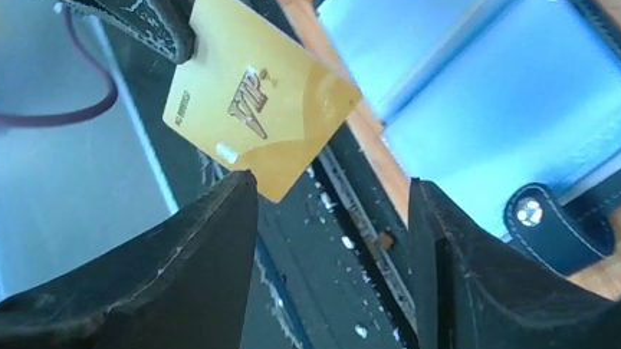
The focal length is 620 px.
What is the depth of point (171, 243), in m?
0.101
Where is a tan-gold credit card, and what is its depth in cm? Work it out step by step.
Location: (260, 104)
Opposite edges: (194, 55), (321, 150)
Span in the image = sqrt((321 - 194)^2 + (150 - 55)^2) = 159 px
Physical span ≈ 4.9 cm
Depth = focal length * physical span / span in the image = 620 * 4.9 / 159 = 19.1 cm
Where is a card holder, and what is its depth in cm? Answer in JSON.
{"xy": [519, 99], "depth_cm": 22.7}
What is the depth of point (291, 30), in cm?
33.0
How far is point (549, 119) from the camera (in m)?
0.220
